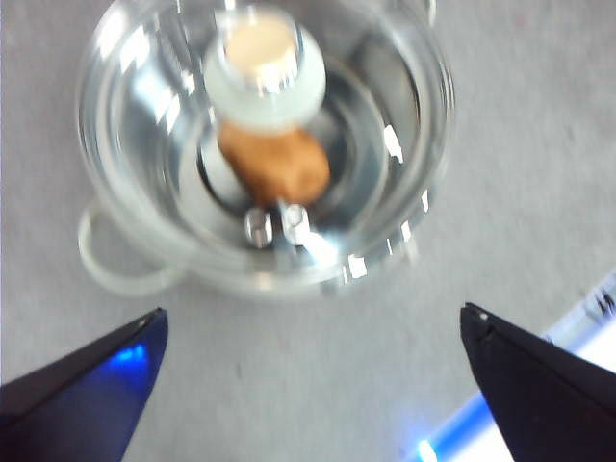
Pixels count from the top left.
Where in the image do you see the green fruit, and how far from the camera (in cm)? I don't see a green fruit.
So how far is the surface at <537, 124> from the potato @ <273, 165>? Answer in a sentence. The surface at <537, 124> and the potato @ <273, 165> sit about 29.0 centimeters from each other.
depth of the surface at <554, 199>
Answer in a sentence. In camera coordinates, the surface at <554, 199> has a depth of 42.6 centimeters.
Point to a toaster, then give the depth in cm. I don't see any toaster in this image.
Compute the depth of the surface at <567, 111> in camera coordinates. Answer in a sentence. The camera sees the surface at <567, 111> at a depth of 44.5 centimeters.
